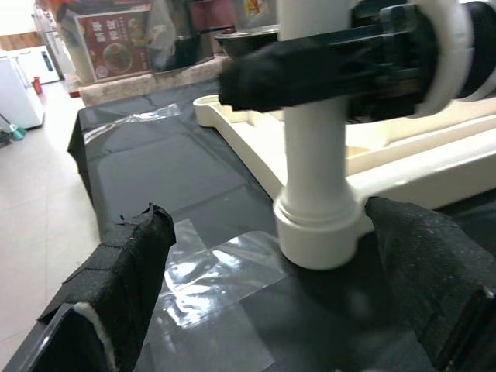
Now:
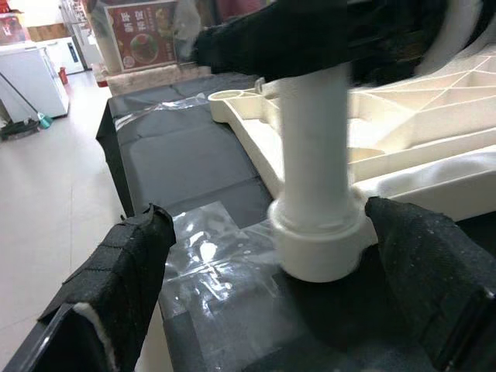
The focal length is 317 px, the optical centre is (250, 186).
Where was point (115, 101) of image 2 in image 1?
[86, 112]
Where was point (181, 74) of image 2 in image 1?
[156, 83]
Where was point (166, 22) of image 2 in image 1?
[139, 31]
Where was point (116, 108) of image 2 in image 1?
[87, 120]
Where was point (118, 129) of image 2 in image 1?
[86, 143]
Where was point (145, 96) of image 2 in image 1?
[117, 107]
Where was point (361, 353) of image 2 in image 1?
out of view
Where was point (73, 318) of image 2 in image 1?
on the gripper
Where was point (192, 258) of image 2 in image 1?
hidden
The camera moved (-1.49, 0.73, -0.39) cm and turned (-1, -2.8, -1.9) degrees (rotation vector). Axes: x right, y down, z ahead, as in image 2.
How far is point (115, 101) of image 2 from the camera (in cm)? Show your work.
In image 1: (86, 112)
Lens distortion: small
With the camera's turn undone = (86, 112) rotated by (1, 2.8, 1.9) degrees = (107, 103)
Disparity in x = 107 - 115 = -8 px, too small to triangulate
Estimated depth: about 67.3 cm
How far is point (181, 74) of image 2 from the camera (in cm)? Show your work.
In image 1: (156, 83)
Lens distortion: small
With the camera's turn undone = (156, 83) rotated by (1, 2.8, 1.9) degrees = (176, 75)
Disparity in x = 176 - 181 = -5 px, too small to triangulate
Estimated depth: about 105.4 cm
